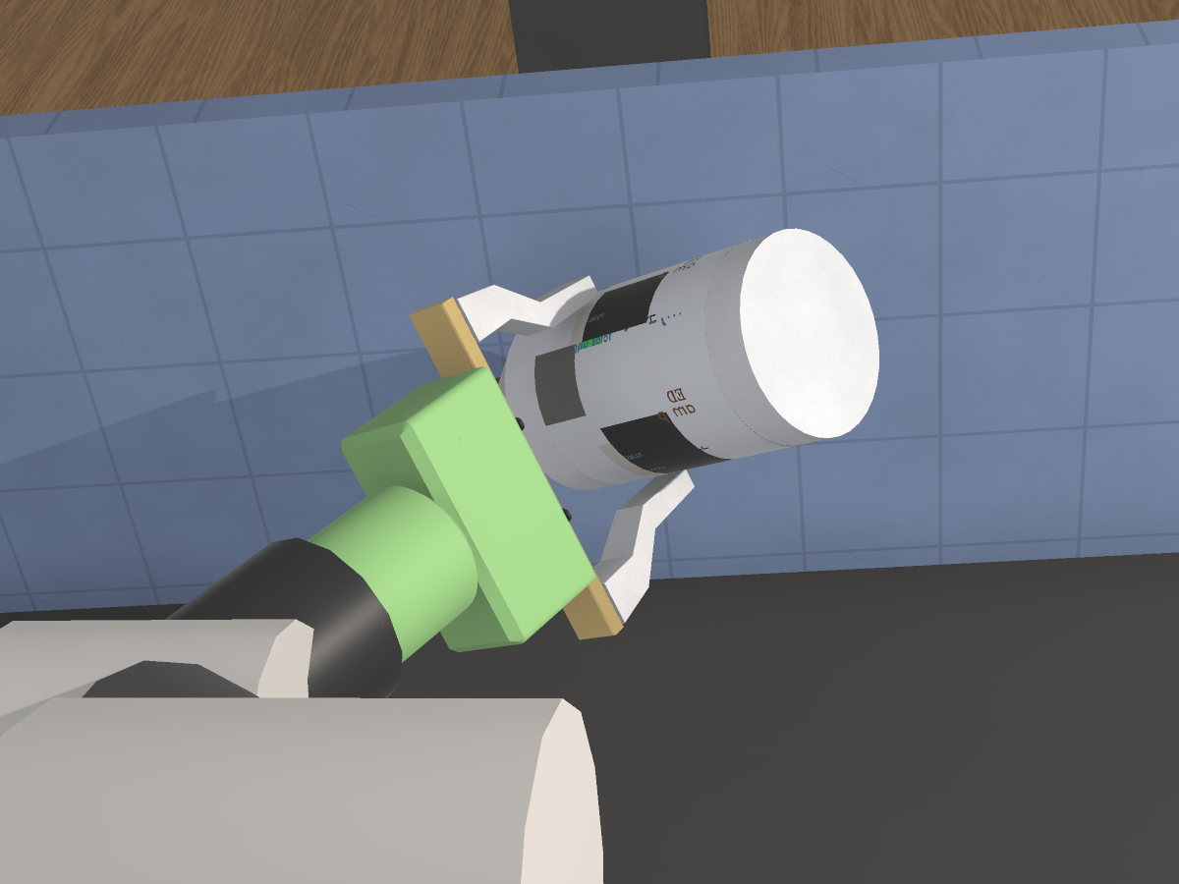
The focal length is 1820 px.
(1) If you measured straight from the spot at pixel (558, 485) to the bottle seen at (699, 364) with a ruler, what would you get?
A) 18.5cm
B) 153.0cm
C) 75.6cm
D) 37.4cm
Solution: A
(2) Is the spot at pixel (150, 875) nearer the camera than the bottle seen at (699, 364) is?
A) Yes
B) No
Solution: A
(3) The spot at pixel (558, 485) — depth?
A) 75.2cm
B) 162.3cm
Solution: A
(4) Does the camera see the spot at pixel (1080, 6) from a shorter distance than the spot at pixel (560, 446)?
A) No
B) Yes
Solution: A
